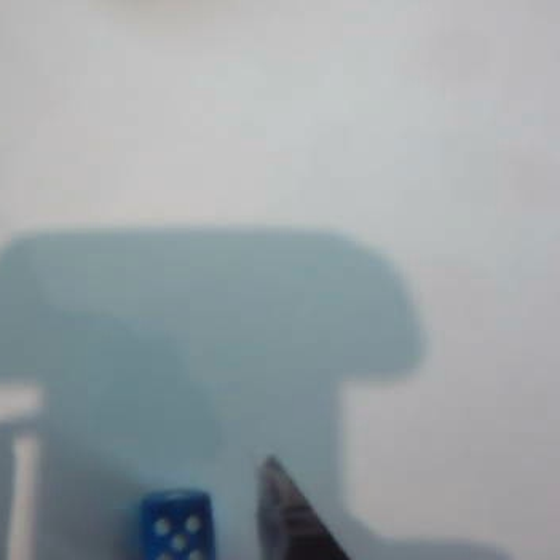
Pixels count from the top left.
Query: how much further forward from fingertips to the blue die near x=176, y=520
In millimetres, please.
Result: roughly 8 millimetres
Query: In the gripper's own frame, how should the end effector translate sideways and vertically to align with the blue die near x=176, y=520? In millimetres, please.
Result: right: 9 millimetres, then down: 25 millimetres
